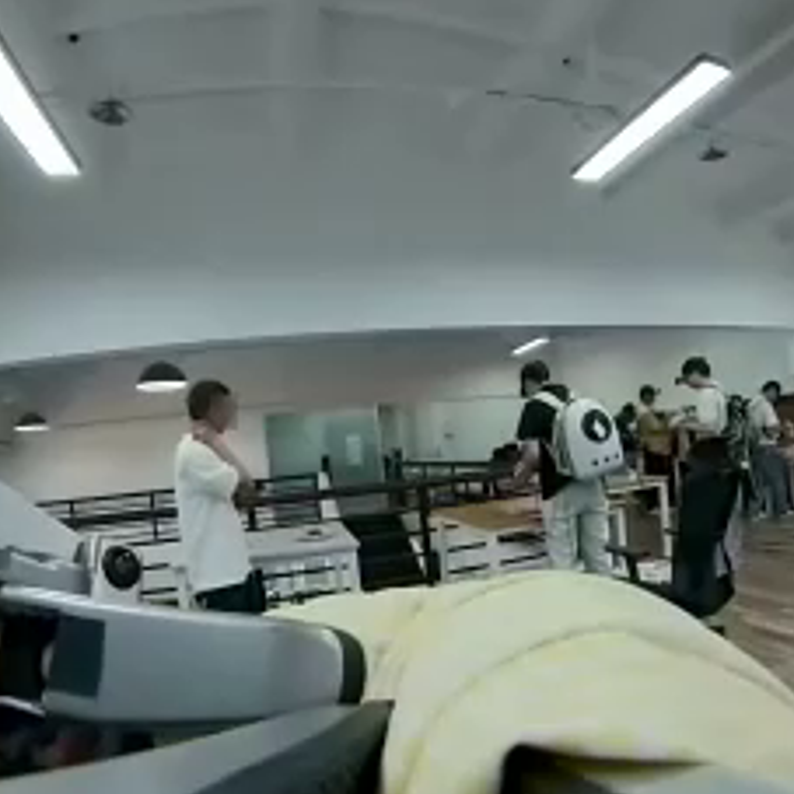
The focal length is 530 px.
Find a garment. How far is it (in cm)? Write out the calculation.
Pixel: (215, 561)
Endpoints: (204, 444), (218, 590)
Size in pixels = √((218 − 204)² + (590 − 444)²) = 147 px
True size ≈ 60.6 cm
Depth = focal length × true size ÷ size in pixels = 530 × 60.6 ÷ 147 = 218.5 cm
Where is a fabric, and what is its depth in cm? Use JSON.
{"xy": [575, 515], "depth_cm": 272.4}
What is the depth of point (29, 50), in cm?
217.9
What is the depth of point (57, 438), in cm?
617.6
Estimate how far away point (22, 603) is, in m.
0.121
